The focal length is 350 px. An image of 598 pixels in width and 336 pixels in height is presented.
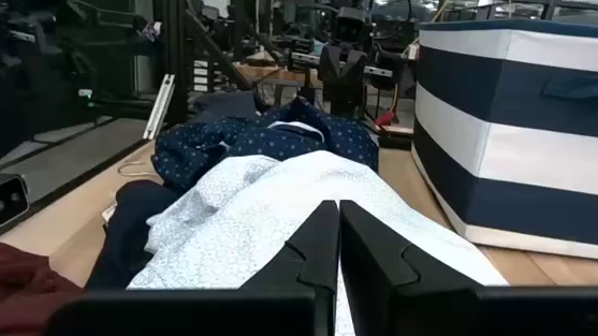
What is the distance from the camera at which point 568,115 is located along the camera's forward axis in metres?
0.338

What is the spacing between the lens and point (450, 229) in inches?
17.93

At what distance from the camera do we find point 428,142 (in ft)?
1.782

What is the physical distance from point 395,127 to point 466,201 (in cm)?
42.4

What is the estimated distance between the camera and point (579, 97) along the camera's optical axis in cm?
32.2

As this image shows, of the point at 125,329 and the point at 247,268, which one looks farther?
the point at 247,268

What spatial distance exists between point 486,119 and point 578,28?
0.109 m

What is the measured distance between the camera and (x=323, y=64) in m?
0.566

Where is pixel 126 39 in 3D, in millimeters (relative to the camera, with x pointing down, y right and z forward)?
(-317, -423, 859)

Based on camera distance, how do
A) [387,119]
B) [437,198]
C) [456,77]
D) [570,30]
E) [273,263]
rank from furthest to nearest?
1. [387,119]
2. [437,198]
3. [456,77]
4. [570,30]
5. [273,263]

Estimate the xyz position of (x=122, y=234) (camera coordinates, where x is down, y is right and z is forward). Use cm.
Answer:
(6.6, -17.5, 35.3)

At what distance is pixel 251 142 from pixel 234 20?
250.9 centimetres

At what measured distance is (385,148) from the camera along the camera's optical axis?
0.740 m

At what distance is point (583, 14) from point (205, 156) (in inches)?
220.38

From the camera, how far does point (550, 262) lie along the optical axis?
1.323ft

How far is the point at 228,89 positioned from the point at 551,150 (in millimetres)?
607

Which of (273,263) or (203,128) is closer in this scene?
(273,263)

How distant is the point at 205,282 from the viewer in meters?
0.216

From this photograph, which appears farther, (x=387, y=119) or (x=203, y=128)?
(x=387, y=119)

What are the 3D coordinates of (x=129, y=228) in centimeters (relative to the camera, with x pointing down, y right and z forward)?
(6.1, -17.2, 36.1)

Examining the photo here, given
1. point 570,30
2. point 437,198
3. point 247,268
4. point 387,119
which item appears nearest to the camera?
point 247,268

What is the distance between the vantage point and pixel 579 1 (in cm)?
418.1

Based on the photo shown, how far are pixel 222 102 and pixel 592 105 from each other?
55.2 centimetres
